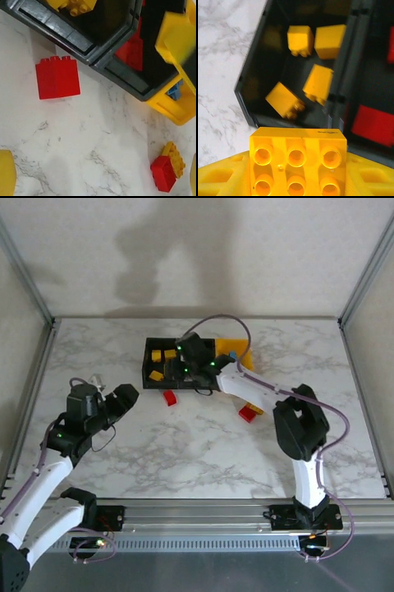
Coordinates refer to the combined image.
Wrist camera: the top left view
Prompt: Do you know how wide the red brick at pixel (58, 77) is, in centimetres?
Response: 4.4 centimetres

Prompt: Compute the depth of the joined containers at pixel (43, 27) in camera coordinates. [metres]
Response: 0.261 metres

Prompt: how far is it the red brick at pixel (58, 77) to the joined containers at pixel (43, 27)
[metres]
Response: 0.051 metres

